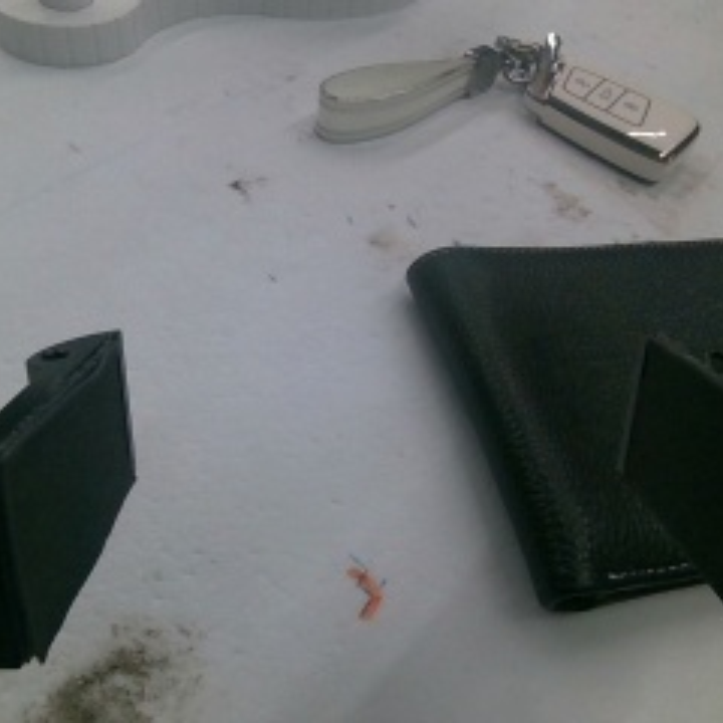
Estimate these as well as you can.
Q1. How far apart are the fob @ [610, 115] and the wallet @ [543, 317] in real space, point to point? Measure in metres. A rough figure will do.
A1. around 0.12 metres

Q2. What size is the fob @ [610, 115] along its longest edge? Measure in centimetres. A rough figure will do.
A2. around 6 centimetres

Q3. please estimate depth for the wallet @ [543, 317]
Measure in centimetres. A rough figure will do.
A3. around 18 centimetres

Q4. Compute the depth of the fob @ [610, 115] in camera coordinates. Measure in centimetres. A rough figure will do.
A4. around 25 centimetres

